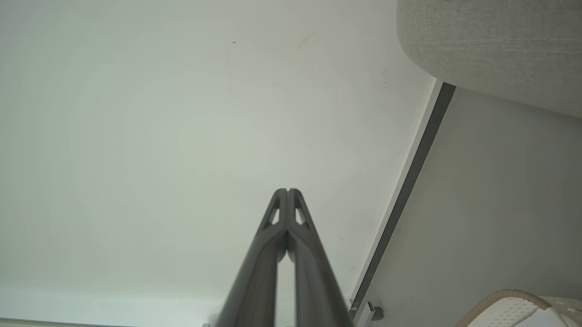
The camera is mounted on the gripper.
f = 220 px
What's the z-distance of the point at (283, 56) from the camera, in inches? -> Close to 20.0 in.
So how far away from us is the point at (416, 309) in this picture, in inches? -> 24.5 in from the camera.
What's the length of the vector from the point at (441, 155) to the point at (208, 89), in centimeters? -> roughly 62.7 cm
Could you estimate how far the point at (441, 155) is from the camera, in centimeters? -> Roughly 58.5 cm.
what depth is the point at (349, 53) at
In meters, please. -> Approximately 0.511 m.
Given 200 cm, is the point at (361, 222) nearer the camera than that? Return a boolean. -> true
